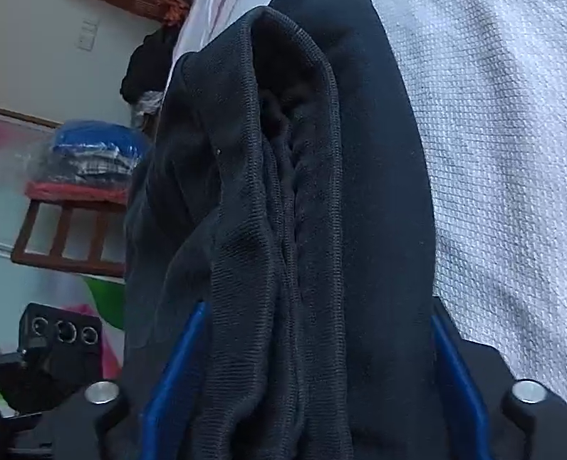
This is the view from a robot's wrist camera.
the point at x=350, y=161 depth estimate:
4.6 inches
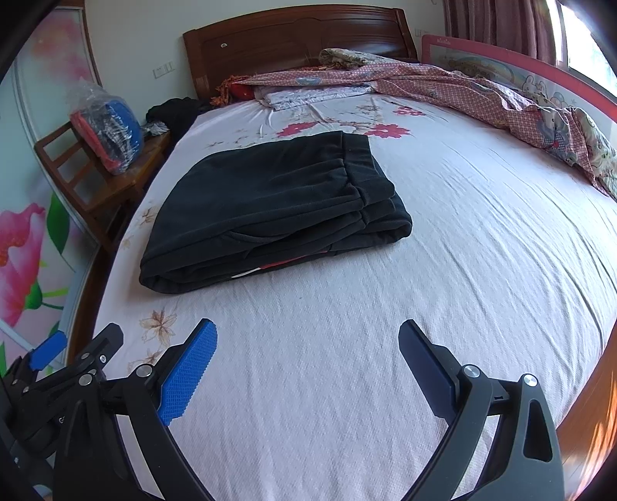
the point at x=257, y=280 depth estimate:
9.6 inches
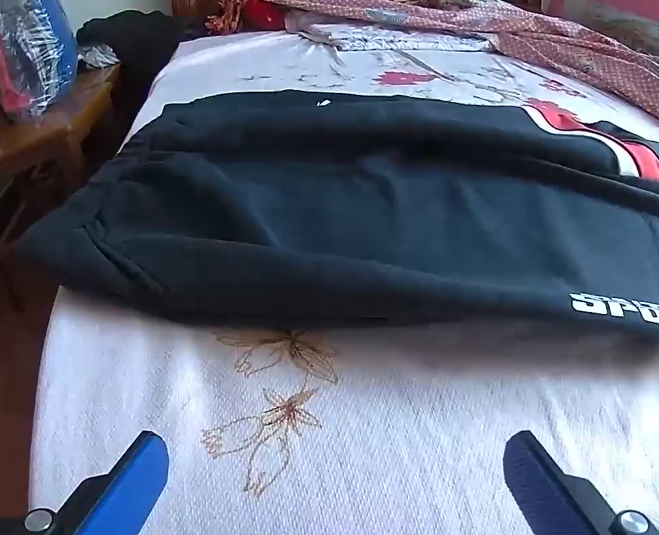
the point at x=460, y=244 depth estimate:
9.6 inches
